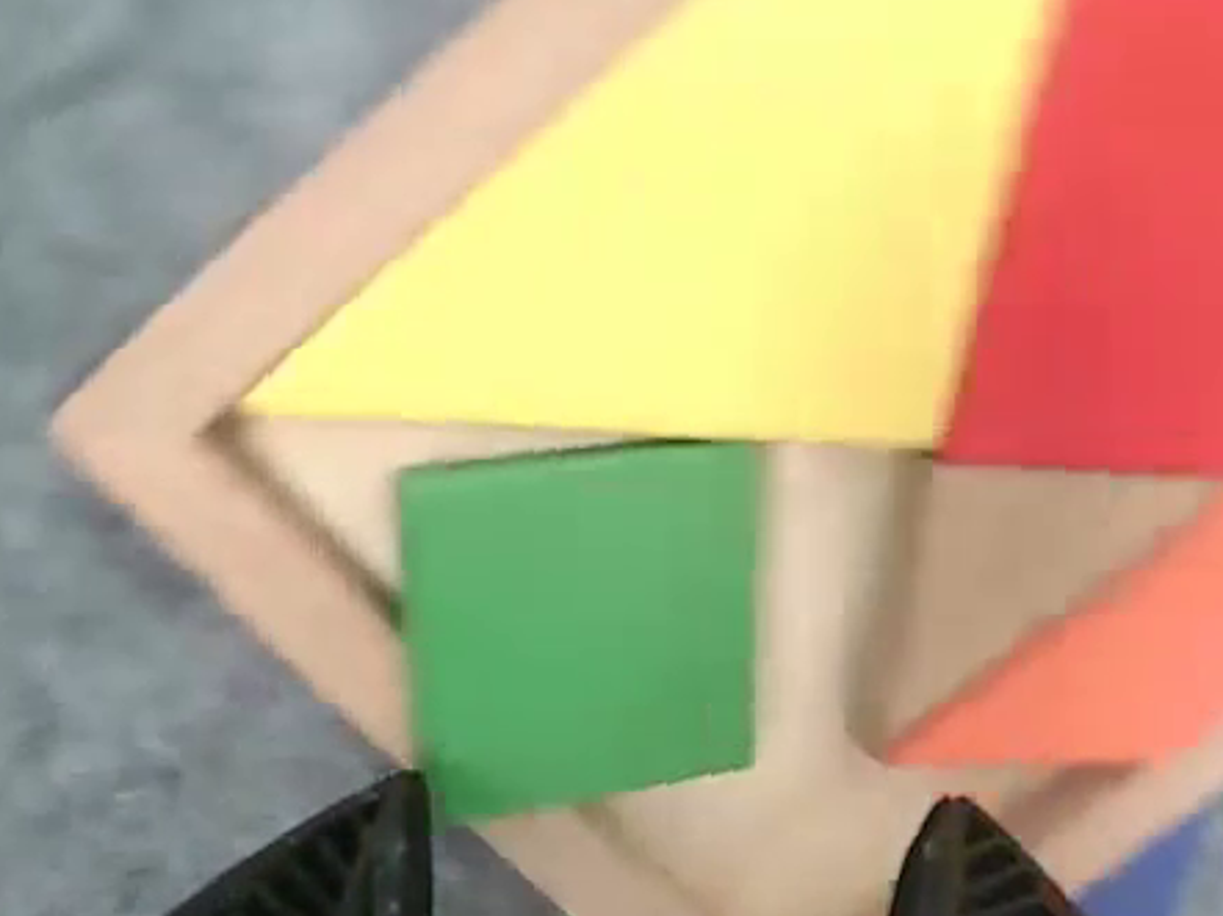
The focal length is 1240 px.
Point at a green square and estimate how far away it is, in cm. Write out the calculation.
Pixel: (579, 624)
Opposite edges: (404, 647), (754, 613)
Size in pixels = sqrt((754 - 404)**2 + (647 - 613)**2) = 352 px
Real size ~ 3.7 cm
Depth = focal length * real size / size in pixels = 1240 * 3.7 / 352 = 13.0 cm
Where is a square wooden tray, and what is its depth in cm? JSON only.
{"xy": [244, 518], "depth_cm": 12.4}
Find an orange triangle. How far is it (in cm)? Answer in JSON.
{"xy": [1155, 657], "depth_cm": 14.3}
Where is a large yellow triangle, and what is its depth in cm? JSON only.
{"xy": [712, 258], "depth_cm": 11.7}
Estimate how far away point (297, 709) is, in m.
0.136
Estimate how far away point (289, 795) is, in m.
0.141
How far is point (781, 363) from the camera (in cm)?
12.3
